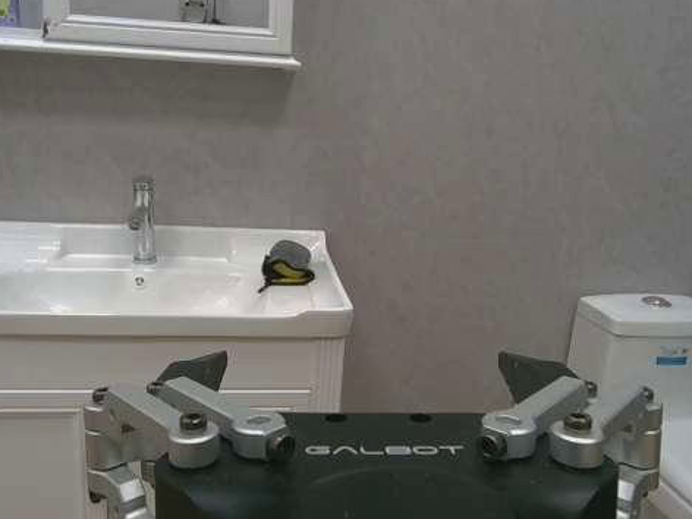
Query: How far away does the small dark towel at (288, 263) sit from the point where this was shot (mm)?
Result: ~1184 mm
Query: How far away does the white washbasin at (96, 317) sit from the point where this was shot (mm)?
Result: ~871 mm
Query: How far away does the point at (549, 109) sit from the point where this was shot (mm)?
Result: ~1378 mm
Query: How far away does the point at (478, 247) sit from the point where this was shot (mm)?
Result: ~1445 mm
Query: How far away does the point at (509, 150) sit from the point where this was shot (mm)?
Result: ~1390 mm
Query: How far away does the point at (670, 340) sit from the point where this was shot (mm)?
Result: ~1366 mm
